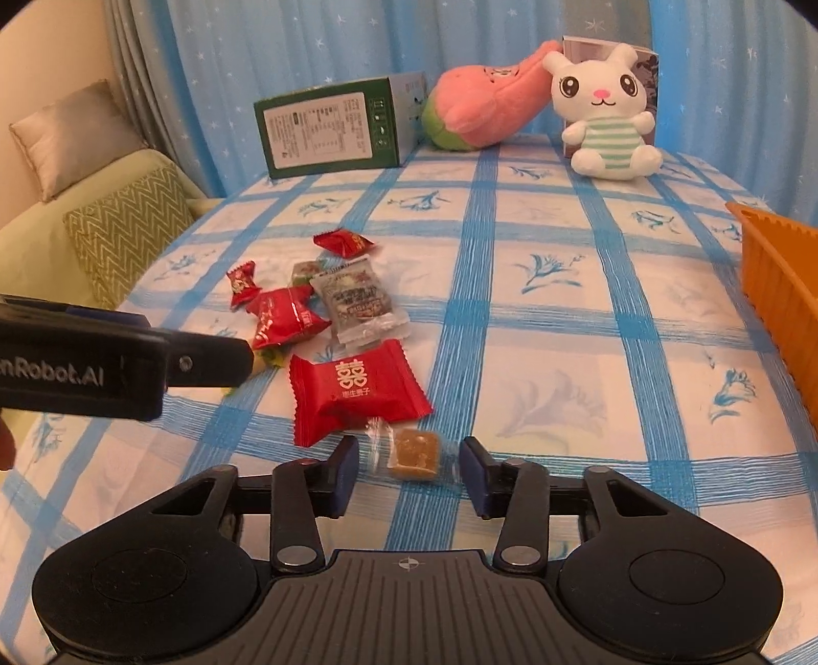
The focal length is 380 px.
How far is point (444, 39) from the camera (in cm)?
58.5
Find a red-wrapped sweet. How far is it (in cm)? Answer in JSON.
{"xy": [339, 396], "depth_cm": 17.5}
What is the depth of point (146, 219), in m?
0.879
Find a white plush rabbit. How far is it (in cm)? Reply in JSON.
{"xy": [603, 102], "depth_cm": 33.0}
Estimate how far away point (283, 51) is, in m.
0.723
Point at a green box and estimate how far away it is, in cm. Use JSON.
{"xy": [364, 123], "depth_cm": 42.8}
